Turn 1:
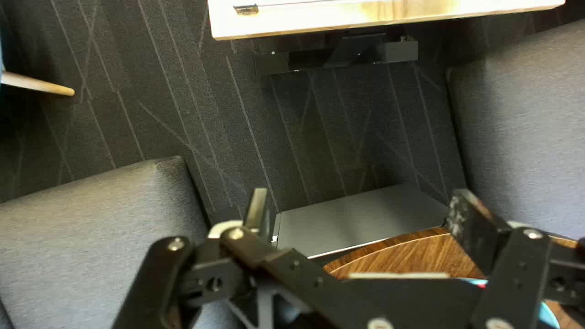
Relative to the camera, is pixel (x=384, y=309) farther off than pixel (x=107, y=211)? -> No.
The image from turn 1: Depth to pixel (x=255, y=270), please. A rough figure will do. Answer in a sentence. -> It's about 9 cm away.
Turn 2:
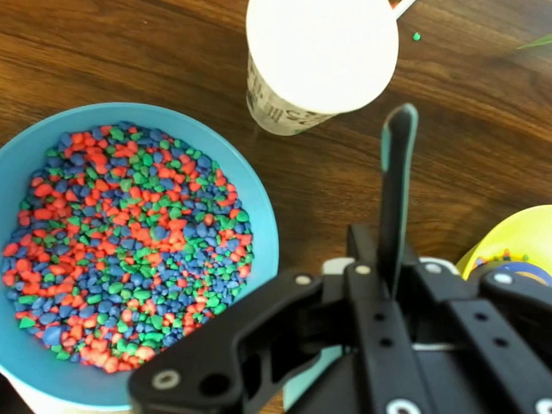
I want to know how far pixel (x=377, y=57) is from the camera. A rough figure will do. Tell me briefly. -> Roughly 23 cm from the viewpoint.
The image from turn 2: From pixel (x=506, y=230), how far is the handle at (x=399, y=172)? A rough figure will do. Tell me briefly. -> Best guess: 25 cm.
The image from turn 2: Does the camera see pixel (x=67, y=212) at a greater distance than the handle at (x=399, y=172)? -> Yes.
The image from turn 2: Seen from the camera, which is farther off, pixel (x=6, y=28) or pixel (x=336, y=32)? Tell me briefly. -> Looks like pixel (x=6, y=28).
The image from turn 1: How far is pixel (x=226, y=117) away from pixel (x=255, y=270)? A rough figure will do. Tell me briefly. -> 132 cm
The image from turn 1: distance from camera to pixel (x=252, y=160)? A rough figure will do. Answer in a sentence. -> The camera is 139 cm from pixel (x=252, y=160).
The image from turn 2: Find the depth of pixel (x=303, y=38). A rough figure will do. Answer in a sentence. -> Its depth is about 23 cm.
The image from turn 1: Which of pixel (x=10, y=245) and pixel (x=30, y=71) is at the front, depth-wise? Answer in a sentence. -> That's pixel (x=10, y=245).
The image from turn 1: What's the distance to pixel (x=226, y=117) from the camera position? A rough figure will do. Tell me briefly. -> Approximately 136 cm.
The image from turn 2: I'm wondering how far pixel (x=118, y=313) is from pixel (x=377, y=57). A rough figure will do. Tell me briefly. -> ~22 cm
